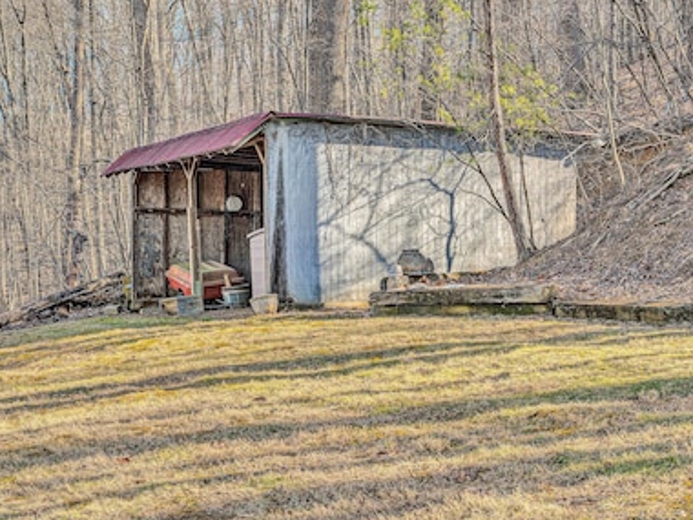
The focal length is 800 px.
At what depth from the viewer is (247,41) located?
2604 cm

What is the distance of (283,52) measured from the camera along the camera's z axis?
19.7m

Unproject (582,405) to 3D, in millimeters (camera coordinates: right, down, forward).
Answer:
(1240, 768, 4469)

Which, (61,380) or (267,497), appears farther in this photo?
(61,380)

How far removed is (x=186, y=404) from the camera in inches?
214

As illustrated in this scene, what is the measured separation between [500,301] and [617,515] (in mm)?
5362

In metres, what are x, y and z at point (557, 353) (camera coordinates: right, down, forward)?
(1.50, 0.66, 6.01)

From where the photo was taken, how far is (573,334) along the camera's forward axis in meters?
6.68

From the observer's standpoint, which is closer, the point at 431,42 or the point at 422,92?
the point at 431,42

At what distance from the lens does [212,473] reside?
393cm

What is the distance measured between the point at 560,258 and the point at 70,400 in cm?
677

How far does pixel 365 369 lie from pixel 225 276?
24.8 feet

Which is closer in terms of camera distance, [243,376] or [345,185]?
[243,376]

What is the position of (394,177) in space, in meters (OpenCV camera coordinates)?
(0.68, -1.18, 11.53)

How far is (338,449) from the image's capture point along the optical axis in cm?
412

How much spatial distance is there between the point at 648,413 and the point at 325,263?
273 inches

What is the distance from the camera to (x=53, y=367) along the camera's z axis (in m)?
7.64

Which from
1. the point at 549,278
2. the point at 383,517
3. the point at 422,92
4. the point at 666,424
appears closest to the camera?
the point at 383,517

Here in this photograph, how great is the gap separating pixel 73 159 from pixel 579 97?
9832 mm

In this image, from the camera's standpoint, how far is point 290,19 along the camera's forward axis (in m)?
19.5

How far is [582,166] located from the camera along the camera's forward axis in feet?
45.4

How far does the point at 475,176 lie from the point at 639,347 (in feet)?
22.2

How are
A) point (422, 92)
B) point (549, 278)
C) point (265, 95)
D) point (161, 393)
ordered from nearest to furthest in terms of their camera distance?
point (161, 393)
point (549, 278)
point (422, 92)
point (265, 95)
